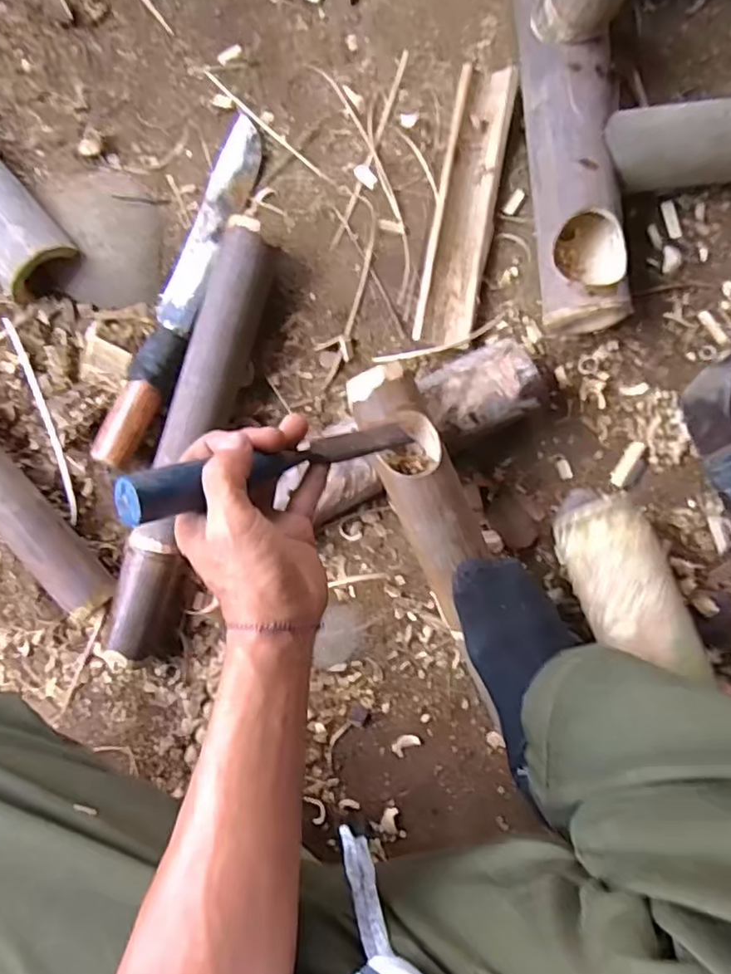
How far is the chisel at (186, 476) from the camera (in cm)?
37.6
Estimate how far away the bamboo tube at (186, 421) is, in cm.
55.9
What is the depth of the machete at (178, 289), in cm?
57.2
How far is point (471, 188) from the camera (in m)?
0.549
